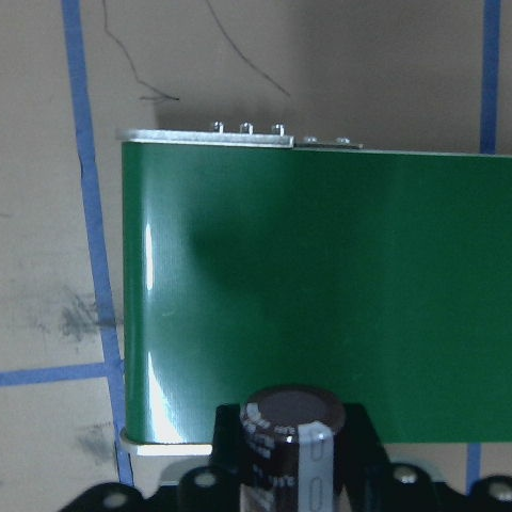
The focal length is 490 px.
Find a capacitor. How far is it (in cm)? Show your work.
Location: (293, 424)
Edges: (248, 448), (335, 448)
Apparent size = 335 - 248 = 87 px
Actual size ≈ 2.3 cm
Depth = focal length * actual size / apparent size = 490 * 2.3 / 87 = 13.0 cm
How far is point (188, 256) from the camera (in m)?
0.235
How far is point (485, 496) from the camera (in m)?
0.103
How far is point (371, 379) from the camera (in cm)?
25.2
